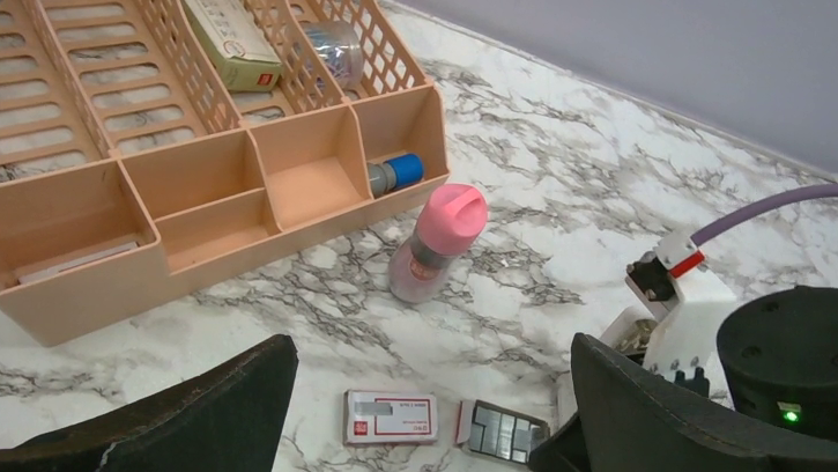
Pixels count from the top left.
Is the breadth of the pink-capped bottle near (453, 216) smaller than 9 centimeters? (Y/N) Y
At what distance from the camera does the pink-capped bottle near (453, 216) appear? The distance between the lens and the pink-capped bottle near (453, 216) is 32.2 centimeters.
